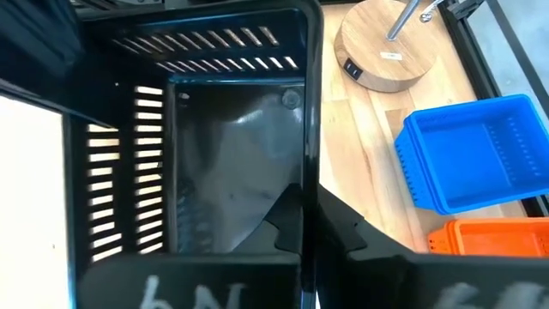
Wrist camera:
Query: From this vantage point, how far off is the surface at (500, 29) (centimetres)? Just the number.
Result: 155.1
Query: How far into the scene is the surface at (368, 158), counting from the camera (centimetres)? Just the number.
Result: 36.4
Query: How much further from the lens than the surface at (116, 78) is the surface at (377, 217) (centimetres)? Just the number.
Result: 20.4
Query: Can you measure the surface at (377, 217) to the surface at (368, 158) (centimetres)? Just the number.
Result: 7.6
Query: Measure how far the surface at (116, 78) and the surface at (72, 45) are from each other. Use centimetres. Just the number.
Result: 2.7
